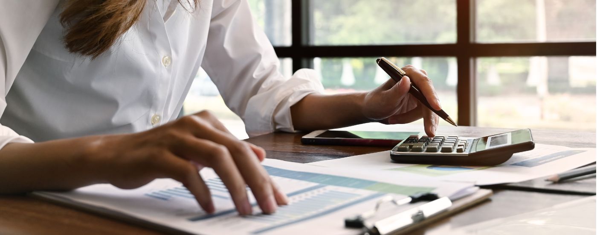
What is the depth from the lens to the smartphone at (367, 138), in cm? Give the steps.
Edge pixels: (301, 137), (405, 138)
True size parallel to the image plane: about 16.7 cm
Size in pixels = sqrt((405 - 301)^2 + (138 - 137)^2) = 104 px
Focal length: about 570 px
Depth = focal length * true size / size in pixels = 570 * 16.7 / 104 = 91.5 cm
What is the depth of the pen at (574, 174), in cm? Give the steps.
Edge pixels: (545, 180), (595, 168)
True size parallel to the image plane: about 5.6 cm
Size in pixels = sqrt((595 - 545)^2 + (180 - 168)^2) = 51 px
Depth = focal length * true size / size in pixels = 570 * 5.6 / 51 = 62.6 cm
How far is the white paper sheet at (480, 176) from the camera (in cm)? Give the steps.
Edge pixels: (309, 163), (594, 149)
True size parallel to the image plane: about 34.1 cm
Size in pixels = sqrt((594 - 309)^2 + (163 - 149)^2) = 285 px
Depth = focal length * true size / size in pixels = 570 * 34.1 / 285 = 68.2 cm
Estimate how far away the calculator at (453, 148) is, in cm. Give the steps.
Edge pixels: (389, 154), (534, 145)
True size parallel to the image plane: about 18.1 cm
Size in pixels = sqrt((534 - 389)^2 + (154 - 145)^2) = 145 px
Depth = focal length * true size / size in pixels = 570 * 18.1 / 145 = 71.2 cm
